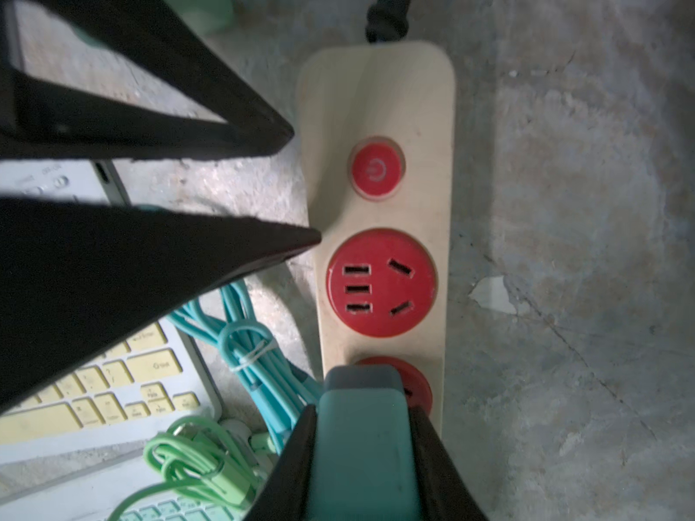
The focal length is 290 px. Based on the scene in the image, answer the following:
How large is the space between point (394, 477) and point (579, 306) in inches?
4.33

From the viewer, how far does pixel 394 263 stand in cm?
10.1

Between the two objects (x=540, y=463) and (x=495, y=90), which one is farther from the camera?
(x=540, y=463)

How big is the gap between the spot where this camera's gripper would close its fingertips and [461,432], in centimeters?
8.8

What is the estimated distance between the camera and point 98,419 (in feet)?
0.587

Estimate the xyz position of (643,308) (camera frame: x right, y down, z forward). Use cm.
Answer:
(12.6, 1.9, 12.0)

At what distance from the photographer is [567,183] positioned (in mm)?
111

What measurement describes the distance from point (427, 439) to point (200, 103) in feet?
0.327

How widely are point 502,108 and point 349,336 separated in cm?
9.9

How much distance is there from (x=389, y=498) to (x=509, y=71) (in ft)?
0.422

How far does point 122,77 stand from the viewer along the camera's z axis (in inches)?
4.86

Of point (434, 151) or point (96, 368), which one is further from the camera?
point (96, 368)

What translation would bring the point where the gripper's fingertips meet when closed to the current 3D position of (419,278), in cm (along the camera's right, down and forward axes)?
(2.1, -4.4, 0.3)

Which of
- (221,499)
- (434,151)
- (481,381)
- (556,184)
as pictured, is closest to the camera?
(434,151)

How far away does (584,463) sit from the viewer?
0.147m

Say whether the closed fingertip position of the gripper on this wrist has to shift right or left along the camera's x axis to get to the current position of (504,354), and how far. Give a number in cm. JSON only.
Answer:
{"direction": "right", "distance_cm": 7.1}

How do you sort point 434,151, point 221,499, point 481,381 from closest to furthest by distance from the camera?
point 434,151
point 481,381
point 221,499

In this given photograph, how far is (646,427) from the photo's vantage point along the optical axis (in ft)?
0.445

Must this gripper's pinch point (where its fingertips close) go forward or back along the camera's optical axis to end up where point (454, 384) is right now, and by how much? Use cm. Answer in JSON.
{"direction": "forward", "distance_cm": 5.0}

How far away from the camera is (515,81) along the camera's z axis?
0.104 metres

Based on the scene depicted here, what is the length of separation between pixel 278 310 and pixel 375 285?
0.206ft

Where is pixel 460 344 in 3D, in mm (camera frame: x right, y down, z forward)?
(55, 37, 139)

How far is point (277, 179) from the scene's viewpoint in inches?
4.98

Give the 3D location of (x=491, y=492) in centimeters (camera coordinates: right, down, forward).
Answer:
(8.0, 12.1, 16.2)

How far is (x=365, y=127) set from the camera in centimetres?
9.0

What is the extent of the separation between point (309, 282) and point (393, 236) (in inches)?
2.19

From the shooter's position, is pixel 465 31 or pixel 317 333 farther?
pixel 317 333
